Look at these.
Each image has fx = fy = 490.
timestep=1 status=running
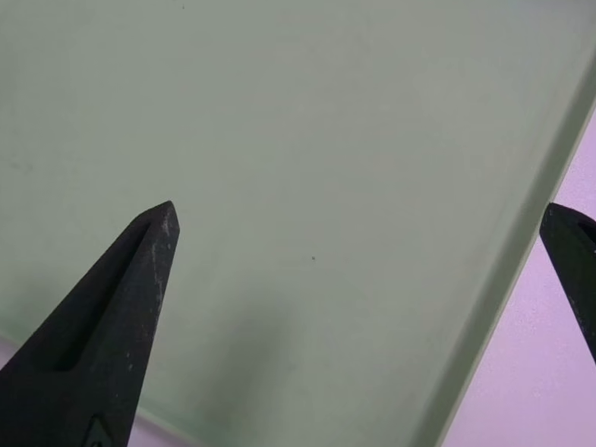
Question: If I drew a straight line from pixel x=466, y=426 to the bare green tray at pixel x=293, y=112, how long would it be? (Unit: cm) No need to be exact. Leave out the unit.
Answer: 17

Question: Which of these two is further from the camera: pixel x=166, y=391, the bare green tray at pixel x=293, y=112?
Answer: bare green tray at pixel x=293, y=112

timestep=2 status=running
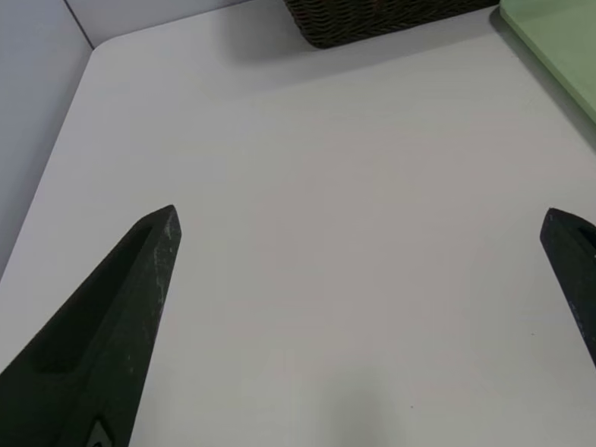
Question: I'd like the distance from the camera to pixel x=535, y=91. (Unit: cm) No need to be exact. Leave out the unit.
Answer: 36

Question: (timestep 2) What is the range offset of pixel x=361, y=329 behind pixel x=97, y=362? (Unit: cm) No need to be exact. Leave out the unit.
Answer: 19

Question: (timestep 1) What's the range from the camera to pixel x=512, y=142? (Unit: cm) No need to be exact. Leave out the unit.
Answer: 25

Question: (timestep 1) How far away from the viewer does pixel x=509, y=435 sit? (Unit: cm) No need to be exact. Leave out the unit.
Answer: 23

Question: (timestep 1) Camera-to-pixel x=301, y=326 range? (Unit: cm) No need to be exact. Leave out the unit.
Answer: 21

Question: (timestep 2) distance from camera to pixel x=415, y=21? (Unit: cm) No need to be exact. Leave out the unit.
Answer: 46

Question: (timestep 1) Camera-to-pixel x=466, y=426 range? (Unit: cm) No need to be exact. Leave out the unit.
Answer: 22

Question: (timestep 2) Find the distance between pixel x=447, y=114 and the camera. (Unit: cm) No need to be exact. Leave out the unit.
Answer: 37

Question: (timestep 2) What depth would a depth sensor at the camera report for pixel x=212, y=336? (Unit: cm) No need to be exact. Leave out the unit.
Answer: 29

